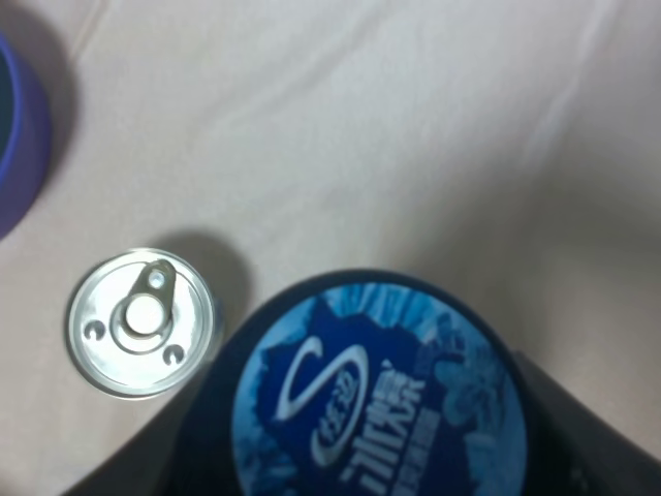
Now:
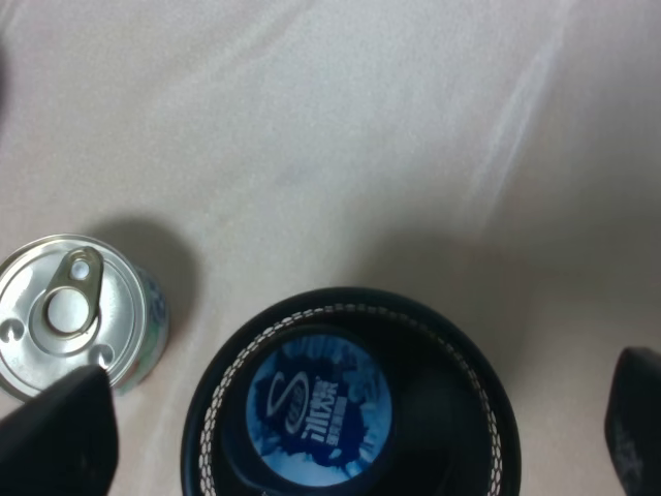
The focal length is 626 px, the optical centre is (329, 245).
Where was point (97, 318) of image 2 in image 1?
[170, 322]
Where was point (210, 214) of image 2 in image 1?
[261, 230]
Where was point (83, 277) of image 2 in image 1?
[159, 286]
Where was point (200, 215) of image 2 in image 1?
[253, 231]
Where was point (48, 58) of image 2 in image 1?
[117, 85]
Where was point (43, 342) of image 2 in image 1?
[122, 341]
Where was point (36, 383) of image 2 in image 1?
[115, 377]
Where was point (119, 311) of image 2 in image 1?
[189, 316]
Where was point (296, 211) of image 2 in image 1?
[339, 230]
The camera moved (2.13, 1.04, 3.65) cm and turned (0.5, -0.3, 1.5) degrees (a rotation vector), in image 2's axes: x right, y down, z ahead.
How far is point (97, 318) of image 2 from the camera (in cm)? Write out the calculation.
Match in image 1: (170, 322)
Lens distortion: small
Without the rotation = (170, 322) rotated by (-0.5, 0.3, -1.5) degrees = (175, 332)
Parallax in x = 175 − 97 = 78 px
Pixels from centre = 175 − 329 = -154 px
Depth = (focal length × move right − pixels from centre × move ahead) / parallax = (626 × 2.13 − (-154) × 3.65) / 78 = (1333.38 − (-562.1)) / 78 = 1895.48 / 78 = 24.3 cm
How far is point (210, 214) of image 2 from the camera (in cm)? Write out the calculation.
Match in image 1: (261, 230)
Lens distortion: small
Without the rotation = (261, 230) rotated by (-0.5, 0.3, -1.5) degrees = (264, 237)
Parallax in x = 264 − 210 = 54 px
Pixels from centre = 264 − 329 = -65 px
Depth = (focal length × move right − pixels from centre × move ahead) / parallax = (626 × 2.13 − (-65) × 3.65) / 54 = (1333.38 − (-237.25)) / 54 = 1570.63 / 54 = 29.1 cm
